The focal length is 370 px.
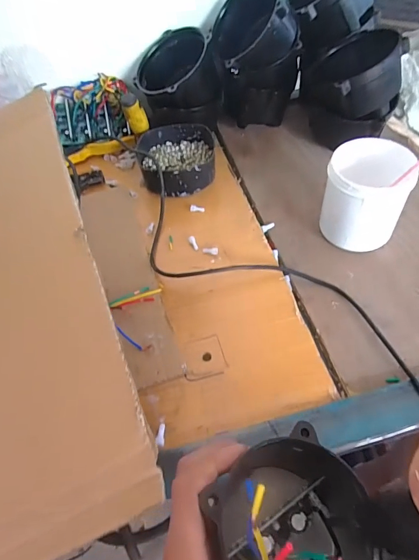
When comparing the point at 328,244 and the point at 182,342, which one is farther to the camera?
the point at 328,244

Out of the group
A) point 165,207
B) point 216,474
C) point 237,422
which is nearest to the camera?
point 216,474

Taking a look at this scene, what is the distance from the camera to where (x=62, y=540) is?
0.191m

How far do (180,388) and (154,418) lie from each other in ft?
0.132

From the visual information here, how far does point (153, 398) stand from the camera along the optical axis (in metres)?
0.381

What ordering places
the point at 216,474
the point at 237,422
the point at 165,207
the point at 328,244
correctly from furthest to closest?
1. the point at 165,207
2. the point at 328,244
3. the point at 237,422
4. the point at 216,474

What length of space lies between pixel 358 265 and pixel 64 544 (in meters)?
0.410

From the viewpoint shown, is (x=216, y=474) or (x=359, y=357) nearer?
(x=216, y=474)

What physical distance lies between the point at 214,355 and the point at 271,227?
20.7 cm

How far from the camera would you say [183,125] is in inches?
23.65

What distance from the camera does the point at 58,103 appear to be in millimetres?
644

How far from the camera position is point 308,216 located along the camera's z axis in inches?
20.76

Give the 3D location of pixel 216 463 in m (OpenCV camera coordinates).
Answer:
(0.004, 0.113, 0.226)

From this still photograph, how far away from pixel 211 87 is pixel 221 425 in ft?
1.694

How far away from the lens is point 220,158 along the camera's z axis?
62.0 cm

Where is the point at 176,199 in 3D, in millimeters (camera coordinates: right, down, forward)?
(-50, -122, 560)

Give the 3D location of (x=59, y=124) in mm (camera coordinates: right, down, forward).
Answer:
(-262, -271, 642)

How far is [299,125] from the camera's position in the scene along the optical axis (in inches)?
26.53

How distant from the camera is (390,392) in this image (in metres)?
0.365

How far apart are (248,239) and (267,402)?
0.221 metres

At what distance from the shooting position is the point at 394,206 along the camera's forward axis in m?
0.440

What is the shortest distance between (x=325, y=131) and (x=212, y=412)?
0.466m

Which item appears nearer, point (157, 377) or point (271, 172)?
point (157, 377)
